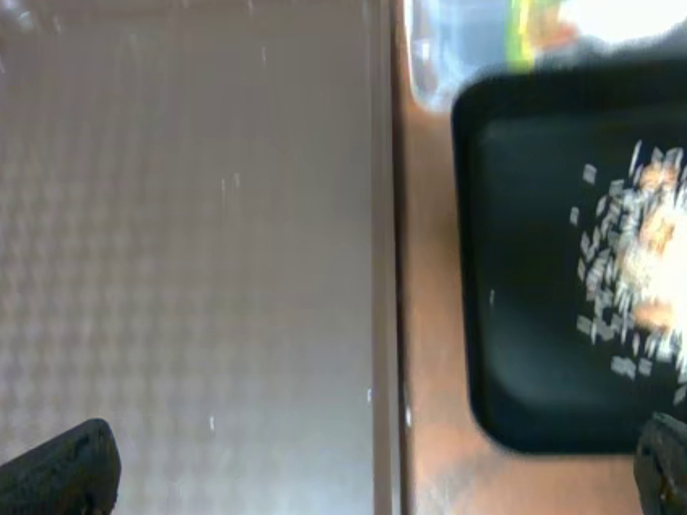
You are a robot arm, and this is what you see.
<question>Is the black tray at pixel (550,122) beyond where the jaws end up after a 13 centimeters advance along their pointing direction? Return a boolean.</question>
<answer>true</answer>
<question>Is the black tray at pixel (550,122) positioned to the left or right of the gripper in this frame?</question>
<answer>right</answer>
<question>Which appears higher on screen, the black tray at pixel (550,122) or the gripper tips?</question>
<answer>the black tray at pixel (550,122)</answer>
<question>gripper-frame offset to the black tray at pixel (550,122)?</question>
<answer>10.1 centimeters right, 2.5 centimeters up, 23.1 centimeters forward</answer>
